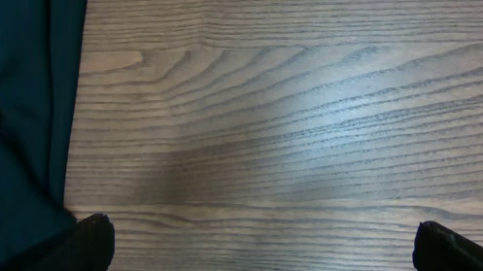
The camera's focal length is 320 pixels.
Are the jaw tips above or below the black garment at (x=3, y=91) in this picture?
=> below
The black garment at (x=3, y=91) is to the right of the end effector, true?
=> no
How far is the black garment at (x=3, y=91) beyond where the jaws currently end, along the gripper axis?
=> around 15.4 centimetres
